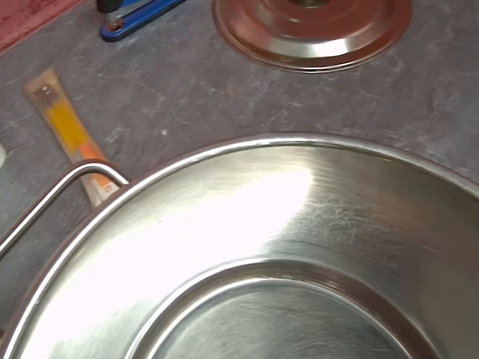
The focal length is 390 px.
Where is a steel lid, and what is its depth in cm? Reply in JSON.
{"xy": [313, 6], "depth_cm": 51.0}
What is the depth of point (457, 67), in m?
0.457
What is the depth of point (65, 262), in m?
0.192
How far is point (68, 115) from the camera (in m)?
0.452
